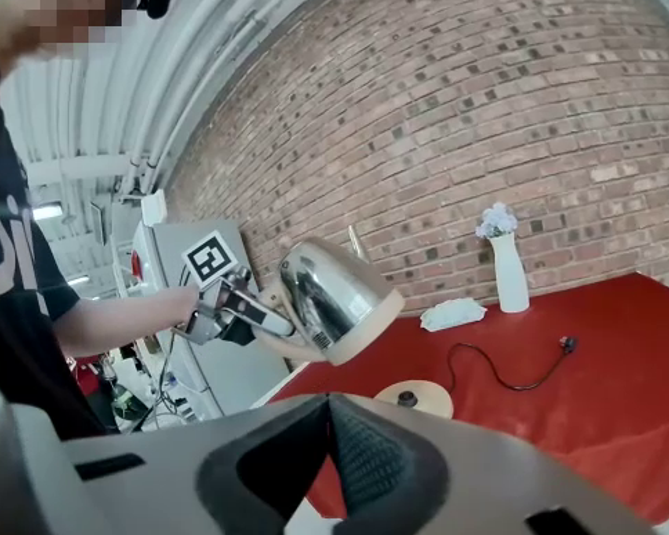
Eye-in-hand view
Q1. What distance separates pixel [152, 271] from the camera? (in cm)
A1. About 76.0 cm from the camera.

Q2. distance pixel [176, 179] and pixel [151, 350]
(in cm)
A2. Roughly 205.6 cm.

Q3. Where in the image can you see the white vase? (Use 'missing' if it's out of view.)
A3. [506, 268]

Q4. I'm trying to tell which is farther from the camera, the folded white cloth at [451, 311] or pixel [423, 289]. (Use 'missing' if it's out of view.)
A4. Looks like pixel [423, 289].

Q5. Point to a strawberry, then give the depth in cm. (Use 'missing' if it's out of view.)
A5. missing

